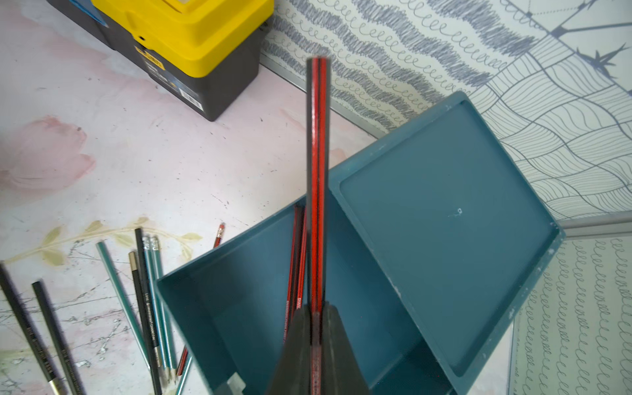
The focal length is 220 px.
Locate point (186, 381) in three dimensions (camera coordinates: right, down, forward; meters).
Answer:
(-0.170, 0.236, 0.296)

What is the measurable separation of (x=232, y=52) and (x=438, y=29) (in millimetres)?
293

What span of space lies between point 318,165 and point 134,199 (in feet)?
1.25

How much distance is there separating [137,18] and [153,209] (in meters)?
0.23

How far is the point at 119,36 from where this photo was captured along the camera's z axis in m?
0.33

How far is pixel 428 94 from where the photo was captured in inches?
15.66

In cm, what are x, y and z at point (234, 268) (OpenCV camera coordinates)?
(-7.5, 6.8, 21.2)

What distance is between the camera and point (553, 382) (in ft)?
1.39

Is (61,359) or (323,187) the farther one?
(61,359)

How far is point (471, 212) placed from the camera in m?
0.21

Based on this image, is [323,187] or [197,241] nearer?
[323,187]

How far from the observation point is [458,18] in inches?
11.60

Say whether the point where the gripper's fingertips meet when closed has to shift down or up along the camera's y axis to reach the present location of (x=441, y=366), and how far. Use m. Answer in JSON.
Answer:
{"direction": "down", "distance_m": 0.066}

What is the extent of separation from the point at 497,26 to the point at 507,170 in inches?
7.34

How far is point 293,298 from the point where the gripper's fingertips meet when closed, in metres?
0.13

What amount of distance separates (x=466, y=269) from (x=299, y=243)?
15.3 cm

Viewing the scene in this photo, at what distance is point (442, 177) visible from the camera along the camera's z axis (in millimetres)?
212

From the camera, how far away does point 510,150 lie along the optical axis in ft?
1.37

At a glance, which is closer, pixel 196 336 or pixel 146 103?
pixel 196 336

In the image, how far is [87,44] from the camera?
0.38 m

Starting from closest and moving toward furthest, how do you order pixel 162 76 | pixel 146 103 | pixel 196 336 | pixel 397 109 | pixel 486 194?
pixel 196 336
pixel 486 194
pixel 162 76
pixel 146 103
pixel 397 109

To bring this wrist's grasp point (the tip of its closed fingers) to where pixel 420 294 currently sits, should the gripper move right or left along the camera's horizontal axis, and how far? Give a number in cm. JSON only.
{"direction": "right", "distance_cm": 8.5}

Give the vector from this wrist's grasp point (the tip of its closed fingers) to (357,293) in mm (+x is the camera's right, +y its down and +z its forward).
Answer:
(46, 46, 134)

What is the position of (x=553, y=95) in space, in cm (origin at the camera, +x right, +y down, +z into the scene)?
(34.8, -13.2, 31.8)

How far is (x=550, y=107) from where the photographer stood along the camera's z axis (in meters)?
0.33

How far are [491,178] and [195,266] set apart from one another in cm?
29.3

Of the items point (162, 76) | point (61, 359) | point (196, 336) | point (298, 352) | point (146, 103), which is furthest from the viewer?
point (146, 103)
